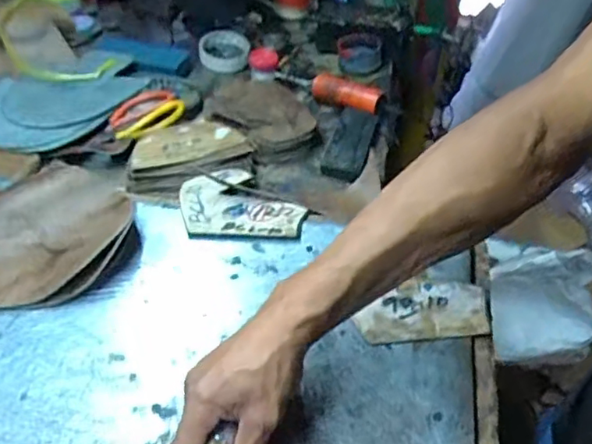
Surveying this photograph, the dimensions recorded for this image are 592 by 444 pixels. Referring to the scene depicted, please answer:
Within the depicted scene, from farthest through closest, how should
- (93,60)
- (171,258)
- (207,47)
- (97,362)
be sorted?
1. (207,47)
2. (93,60)
3. (171,258)
4. (97,362)

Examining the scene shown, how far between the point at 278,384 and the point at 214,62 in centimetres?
69.7

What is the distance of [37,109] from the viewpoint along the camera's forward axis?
77.8 centimetres

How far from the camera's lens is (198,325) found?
526mm

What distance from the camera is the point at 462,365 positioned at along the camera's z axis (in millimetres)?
493

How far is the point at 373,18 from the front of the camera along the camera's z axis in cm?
102.4

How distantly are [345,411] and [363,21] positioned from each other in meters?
0.741

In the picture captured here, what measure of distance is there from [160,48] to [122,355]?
2.043 ft

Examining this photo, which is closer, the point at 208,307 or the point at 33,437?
the point at 33,437

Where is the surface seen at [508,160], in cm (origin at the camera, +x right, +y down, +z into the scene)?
(14.7, -4.3, 39.6)

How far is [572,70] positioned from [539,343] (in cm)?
93.9

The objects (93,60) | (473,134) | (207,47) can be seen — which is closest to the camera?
(473,134)

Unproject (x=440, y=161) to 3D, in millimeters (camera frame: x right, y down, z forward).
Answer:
(105, -44, 418)

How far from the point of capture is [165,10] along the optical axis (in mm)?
1021

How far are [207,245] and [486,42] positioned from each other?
1660 mm

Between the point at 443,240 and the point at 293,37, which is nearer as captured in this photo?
the point at 443,240

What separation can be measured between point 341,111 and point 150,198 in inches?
13.26

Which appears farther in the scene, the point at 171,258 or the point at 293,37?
the point at 293,37

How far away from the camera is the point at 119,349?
1.665 feet

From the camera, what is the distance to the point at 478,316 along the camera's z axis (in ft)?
1.715

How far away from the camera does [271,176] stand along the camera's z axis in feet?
2.387

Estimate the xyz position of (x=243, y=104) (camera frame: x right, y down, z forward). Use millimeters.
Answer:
(-71, -158, 782)

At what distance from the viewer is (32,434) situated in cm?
44.8
